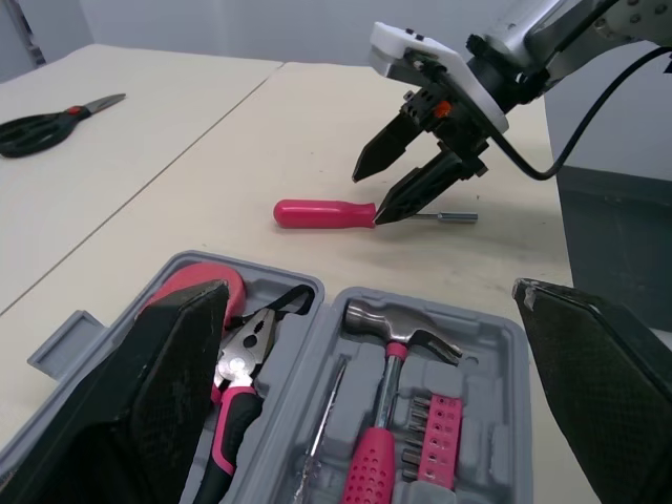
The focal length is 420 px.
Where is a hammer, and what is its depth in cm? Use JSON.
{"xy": [400, 326], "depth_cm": 25.1}
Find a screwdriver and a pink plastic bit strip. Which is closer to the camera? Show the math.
Screwdriver: at (309, 214), depth ≈ 33.8 cm
Pink plastic bit strip: at (442, 435), depth ≈ 20.3 cm
Depths: 20.3 < 33.8
Closer to the camera: pink plastic bit strip
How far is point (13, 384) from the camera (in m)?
0.24
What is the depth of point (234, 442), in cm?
20.2
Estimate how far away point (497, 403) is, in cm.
22.1
